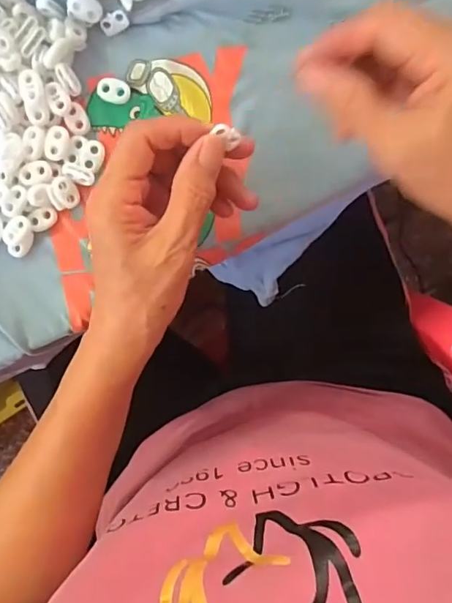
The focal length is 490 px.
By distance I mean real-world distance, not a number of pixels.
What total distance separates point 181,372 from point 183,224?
29.6 centimetres

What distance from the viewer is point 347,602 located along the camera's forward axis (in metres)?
0.19

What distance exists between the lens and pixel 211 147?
10.12 inches

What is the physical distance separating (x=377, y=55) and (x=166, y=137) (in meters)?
0.11

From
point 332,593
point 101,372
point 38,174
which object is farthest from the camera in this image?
point 38,174

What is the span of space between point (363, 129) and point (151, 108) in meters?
0.15

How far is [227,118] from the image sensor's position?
13.15 inches

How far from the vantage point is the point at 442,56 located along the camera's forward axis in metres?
0.23

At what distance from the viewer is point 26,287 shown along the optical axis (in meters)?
0.34

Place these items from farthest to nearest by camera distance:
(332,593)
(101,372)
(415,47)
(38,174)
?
1. (38,174)
2. (101,372)
3. (415,47)
4. (332,593)

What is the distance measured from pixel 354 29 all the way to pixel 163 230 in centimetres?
13.4

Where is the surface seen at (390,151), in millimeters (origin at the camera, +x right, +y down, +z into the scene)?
(80, -75, 256)

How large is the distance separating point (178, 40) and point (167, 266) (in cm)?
16.9

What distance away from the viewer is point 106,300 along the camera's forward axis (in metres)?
0.27

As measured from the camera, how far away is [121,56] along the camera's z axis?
32.6 cm

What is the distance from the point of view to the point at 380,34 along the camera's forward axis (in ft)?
0.79

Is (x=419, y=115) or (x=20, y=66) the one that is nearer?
(x=419, y=115)

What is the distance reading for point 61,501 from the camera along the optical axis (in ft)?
0.96

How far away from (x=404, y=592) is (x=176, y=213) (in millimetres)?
187

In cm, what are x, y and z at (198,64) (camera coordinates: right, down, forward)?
(-2.0, -15.9, 32.7)

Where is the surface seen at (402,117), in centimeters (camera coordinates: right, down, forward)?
(8.3, -8.9, 24.8)

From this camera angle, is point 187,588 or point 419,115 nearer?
point 187,588

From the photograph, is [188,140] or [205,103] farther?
[205,103]
